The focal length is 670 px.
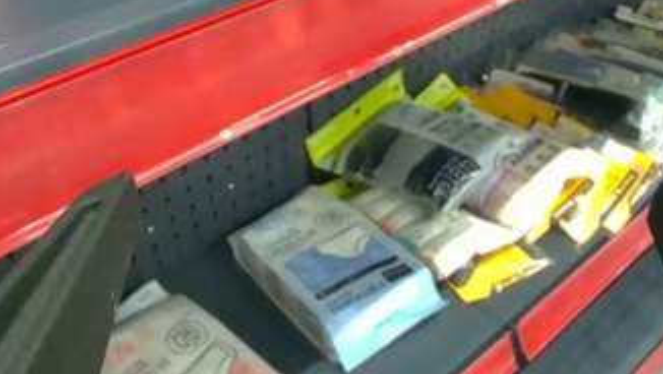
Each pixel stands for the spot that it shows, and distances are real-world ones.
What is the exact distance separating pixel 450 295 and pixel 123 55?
0.503 m

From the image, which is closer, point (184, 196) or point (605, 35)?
point (184, 196)

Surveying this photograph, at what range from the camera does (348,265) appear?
643 millimetres

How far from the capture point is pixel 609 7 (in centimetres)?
106.7

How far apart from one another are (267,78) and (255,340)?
0.430 meters

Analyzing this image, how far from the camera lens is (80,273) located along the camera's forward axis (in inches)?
3.94

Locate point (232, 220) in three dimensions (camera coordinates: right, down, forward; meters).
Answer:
(-0.111, 0.039, 0.748)

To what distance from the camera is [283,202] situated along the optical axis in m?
0.783

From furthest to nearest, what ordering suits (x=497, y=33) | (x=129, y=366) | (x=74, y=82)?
(x=497, y=33) > (x=129, y=366) > (x=74, y=82)

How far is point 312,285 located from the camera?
2.041ft

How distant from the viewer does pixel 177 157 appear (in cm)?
22.7

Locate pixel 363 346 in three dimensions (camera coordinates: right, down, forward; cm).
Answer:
(2.8, 14.5, 59.7)

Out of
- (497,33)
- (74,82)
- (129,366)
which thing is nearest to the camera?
(74,82)

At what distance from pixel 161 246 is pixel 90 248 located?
0.615 meters

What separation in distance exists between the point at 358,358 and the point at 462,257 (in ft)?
0.488

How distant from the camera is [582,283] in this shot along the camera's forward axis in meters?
0.701

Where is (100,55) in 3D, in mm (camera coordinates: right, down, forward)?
(-71, -40, 209)

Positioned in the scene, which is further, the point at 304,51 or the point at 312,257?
the point at 312,257

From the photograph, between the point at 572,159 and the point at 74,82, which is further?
the point at 572,159

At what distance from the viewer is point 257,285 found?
69.1cm

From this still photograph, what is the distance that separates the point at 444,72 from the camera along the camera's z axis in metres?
0.855

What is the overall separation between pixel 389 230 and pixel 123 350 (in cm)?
28.3

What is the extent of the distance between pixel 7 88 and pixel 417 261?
49.6 centimetres
